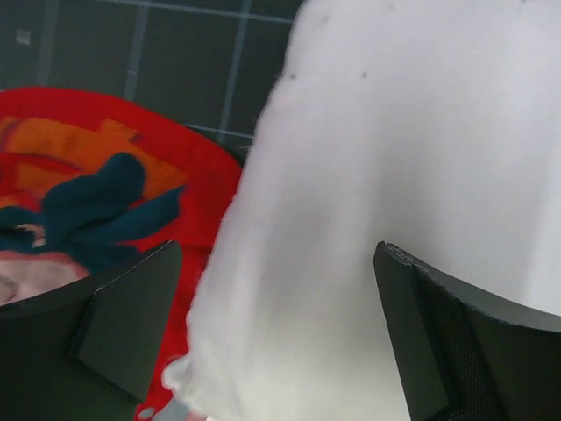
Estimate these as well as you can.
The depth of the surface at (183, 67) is 325 millimetres.
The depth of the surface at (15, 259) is 353 millimetres.
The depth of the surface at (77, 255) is 347 millimetres.
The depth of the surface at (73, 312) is 76 millimetres.
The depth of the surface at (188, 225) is 275 millimetres.
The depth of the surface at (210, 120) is 323 millimetres.
